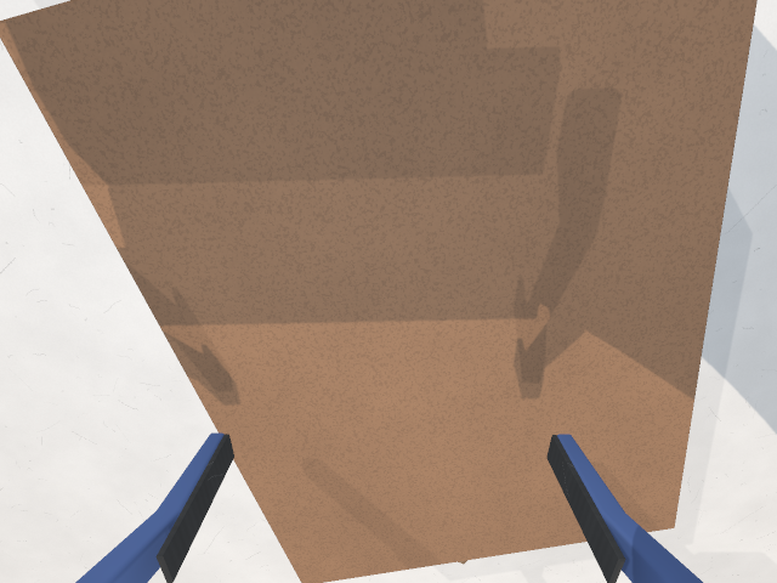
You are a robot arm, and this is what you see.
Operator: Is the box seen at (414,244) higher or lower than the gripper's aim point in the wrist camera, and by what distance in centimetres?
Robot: 6.0 cm up
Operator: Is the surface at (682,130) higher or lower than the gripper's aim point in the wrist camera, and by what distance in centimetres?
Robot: 9.0 cm up
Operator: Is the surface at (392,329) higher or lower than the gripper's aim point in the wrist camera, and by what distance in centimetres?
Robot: 3.2 cm up
